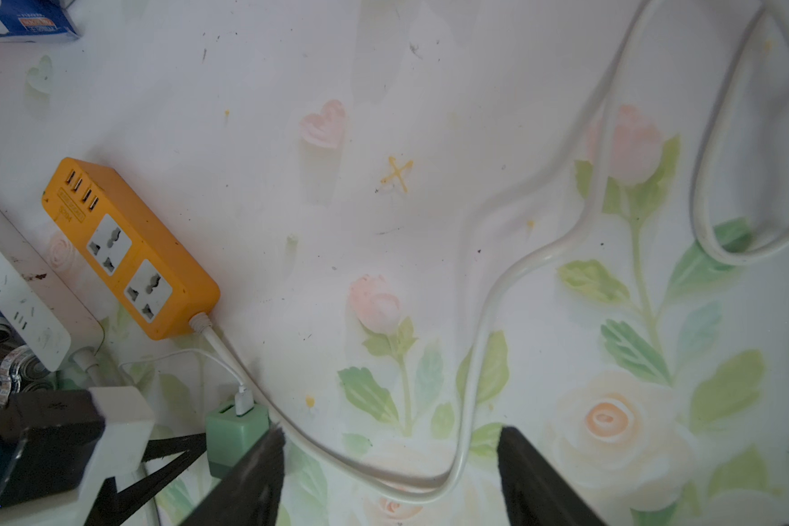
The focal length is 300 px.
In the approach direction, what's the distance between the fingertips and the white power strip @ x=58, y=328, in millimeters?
146mm

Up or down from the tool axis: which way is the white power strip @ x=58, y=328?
Down

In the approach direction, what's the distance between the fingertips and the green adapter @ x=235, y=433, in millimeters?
81mm

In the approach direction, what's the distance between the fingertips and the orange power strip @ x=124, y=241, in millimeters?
154mm

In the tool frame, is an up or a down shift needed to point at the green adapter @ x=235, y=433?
Down

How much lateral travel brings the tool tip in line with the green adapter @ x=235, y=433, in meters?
0.112m to the left

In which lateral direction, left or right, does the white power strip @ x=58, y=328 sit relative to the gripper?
Left

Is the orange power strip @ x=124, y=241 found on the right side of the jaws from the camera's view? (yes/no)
No

